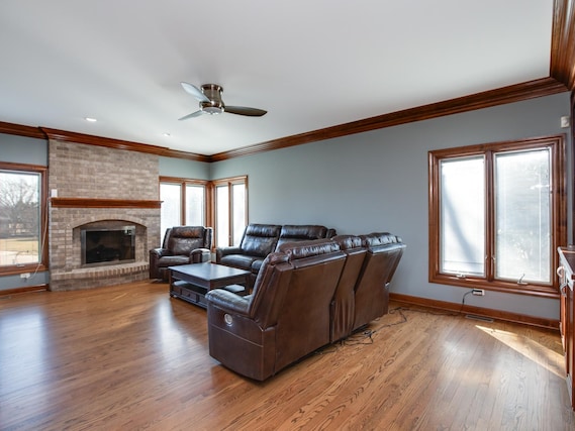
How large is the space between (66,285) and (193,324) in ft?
10.5

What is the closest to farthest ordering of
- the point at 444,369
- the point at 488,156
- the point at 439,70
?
the point at 444,369
the point at 439,70
the point at 488,156

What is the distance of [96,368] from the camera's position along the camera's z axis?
8.54 ft

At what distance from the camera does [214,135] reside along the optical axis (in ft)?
18.8

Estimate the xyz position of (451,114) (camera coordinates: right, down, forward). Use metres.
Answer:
(2.18, -1.34, 4.05)

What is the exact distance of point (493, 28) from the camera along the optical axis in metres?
2.43

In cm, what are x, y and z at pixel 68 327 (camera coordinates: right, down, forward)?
(-252, 129, 355)

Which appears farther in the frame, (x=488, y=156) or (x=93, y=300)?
(x=93, y=300)

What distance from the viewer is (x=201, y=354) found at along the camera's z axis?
113 inches

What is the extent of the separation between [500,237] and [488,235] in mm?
135

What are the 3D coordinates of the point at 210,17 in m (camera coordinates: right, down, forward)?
(-0.57, -1.47, 2.28)

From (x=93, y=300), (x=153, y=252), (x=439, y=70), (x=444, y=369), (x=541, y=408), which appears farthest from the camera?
(x=153, y=252)

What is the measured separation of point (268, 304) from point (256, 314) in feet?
0.48

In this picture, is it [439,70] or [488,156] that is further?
[488,156]

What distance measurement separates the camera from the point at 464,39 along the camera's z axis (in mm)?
2589

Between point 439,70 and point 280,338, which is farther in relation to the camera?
point 439,70

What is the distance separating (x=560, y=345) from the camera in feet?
9.65

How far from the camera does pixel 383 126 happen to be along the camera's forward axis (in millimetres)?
4674

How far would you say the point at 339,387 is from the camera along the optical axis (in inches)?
91.0

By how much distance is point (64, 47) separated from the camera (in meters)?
2.70

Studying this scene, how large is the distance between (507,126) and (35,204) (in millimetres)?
7286

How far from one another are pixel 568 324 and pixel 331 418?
1.73 metres

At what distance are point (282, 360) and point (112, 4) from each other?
2.86 meters
